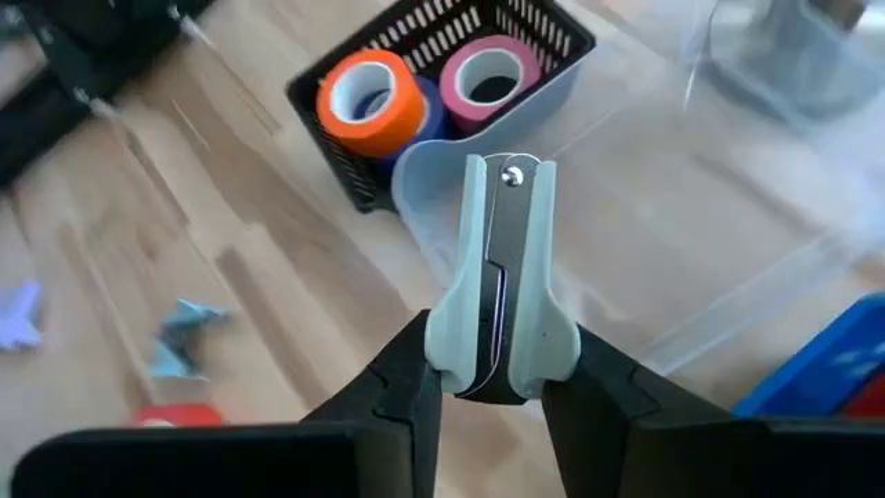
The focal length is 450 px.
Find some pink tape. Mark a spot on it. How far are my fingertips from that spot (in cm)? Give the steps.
Where the fingertips would meet: at (496, 324), depth ≈ 10.9 cm
Pink tape: at (495, 56), depth ≈ 28.3 cm
Forward = object depth - fingertip depth = 28.3 - 10.9 = 17.4 cm
Right of the fingertips ≈ 1.7 cm
Down from the fingertips ≈ -13.9 cm
Straight-line distance = √(forward² + right² + down²) = √(17.4² + 1.7² + (-13.9)²) = 22.3 cm
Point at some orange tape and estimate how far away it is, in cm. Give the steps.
Position in the image: (374, 71)
Edge pixels: (337, 138), (407, 69)
Size in pixels = √((407 - 337)² + (138 - 69)²) = 98 px
Actual size ≈ 5.8 cm
Depth = focal length × actual size / size in pixels = 450 × 5.8 / 98 = 26.6 cm
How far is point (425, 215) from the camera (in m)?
0.235
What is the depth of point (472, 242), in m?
0.095
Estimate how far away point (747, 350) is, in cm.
22.3
